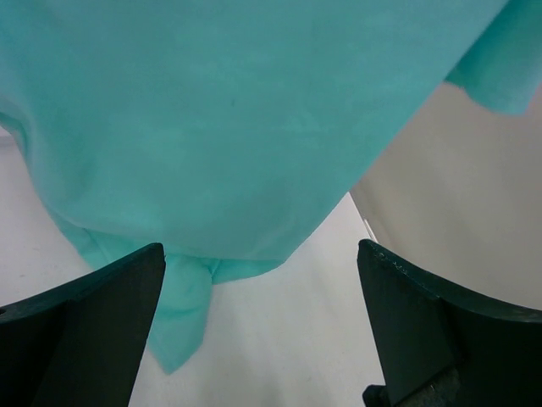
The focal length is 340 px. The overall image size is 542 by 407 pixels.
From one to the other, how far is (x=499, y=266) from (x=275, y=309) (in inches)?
12.29

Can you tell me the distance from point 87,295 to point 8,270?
360mm

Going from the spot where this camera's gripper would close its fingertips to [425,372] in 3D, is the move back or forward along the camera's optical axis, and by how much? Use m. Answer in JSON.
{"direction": "back", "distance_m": 0.065}

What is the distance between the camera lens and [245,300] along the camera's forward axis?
0.447 metres

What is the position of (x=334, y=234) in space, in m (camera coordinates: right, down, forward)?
(0.105, 0.048, 0.564)

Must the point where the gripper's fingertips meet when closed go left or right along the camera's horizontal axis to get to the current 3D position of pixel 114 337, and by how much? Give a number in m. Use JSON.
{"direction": "left", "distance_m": 0.043}

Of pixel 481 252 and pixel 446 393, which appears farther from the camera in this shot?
pixel 481 252

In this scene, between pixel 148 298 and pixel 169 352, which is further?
pixel 169 352

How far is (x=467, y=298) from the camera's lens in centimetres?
8.1

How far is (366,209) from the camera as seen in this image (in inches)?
24.68

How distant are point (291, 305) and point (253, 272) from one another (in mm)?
72

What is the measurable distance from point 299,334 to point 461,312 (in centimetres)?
41.6

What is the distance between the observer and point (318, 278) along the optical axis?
1.673ft

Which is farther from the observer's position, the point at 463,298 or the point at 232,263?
the point at 232,263

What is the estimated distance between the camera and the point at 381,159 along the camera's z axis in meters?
0.603

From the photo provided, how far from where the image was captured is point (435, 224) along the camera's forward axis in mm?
527

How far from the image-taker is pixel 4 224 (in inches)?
14.77

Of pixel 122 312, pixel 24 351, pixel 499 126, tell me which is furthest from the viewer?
pixel 499 126

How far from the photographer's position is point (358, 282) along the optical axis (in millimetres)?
538

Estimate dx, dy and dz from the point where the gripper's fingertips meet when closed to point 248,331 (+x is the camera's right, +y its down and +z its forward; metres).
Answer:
(-0.026, 0.143, 0.281)

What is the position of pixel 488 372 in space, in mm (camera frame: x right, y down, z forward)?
(39, 30, 60)

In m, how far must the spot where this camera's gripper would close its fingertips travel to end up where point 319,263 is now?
0.389

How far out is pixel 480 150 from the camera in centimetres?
45.2

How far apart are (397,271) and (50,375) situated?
9.4 centimetres

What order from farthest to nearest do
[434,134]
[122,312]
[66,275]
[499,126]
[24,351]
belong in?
[434,134] → [499,126] → [66,275] → [122,312] → [24,351]

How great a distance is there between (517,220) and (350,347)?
0.916 feet

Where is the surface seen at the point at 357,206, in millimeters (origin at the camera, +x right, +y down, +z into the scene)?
(157, 1, 620)
